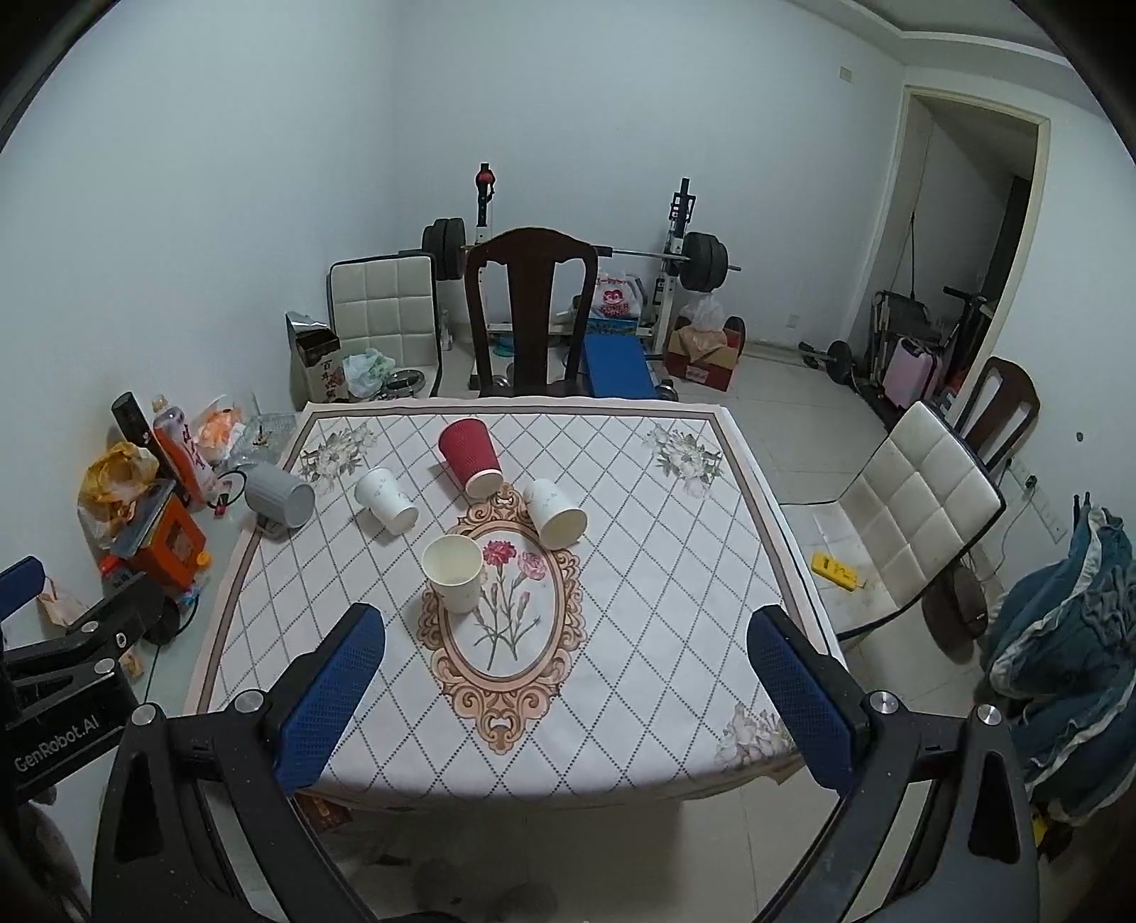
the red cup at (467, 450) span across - 74 millimetres.
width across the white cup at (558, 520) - 61 millimetres.
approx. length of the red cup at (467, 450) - 129 millimetres.
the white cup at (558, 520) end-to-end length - 106 millimetres.
